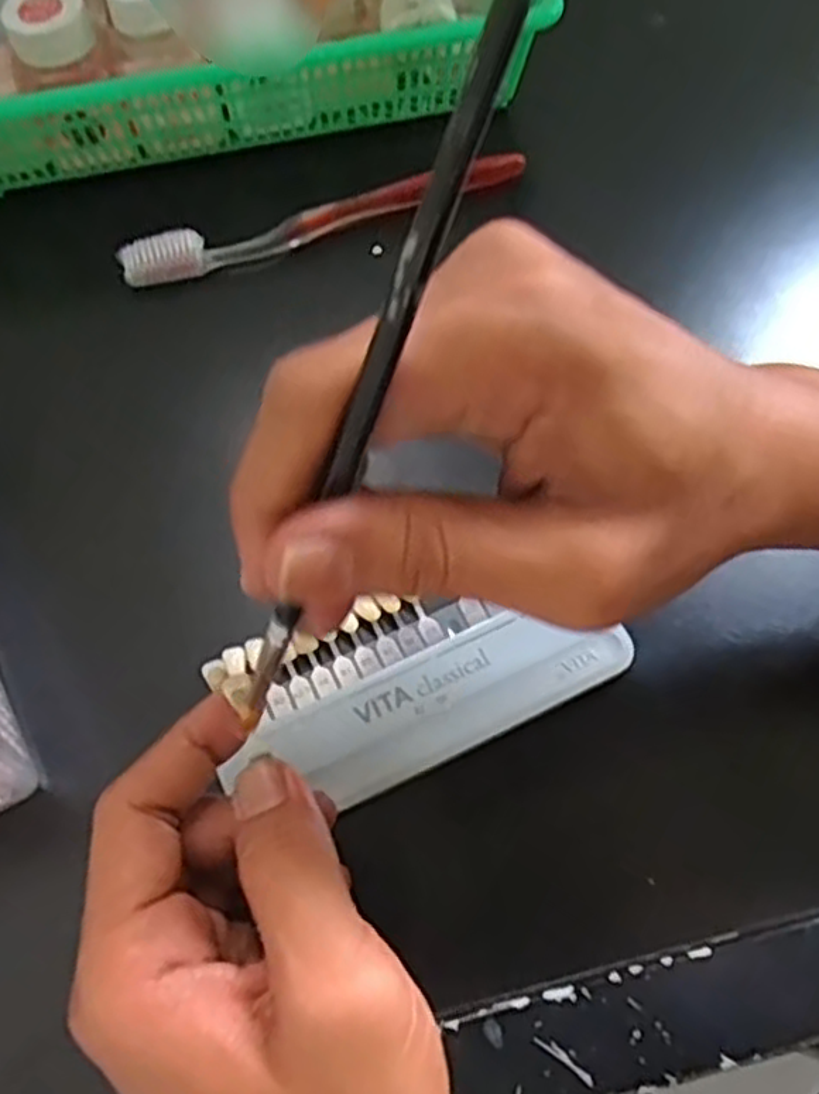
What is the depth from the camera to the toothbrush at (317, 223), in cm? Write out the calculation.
Edge pixels: (121, 269), (521, 173)
Real size across the view ≈ 19.2 cm
Size in the image = √((521 - 121)² + (269 - 173)²) = 411 px
Focal length ≈ 860 px
Distance from the camera = focal length × real size / size in the image = 860 × 19.2 / 411 = 40.2 cm
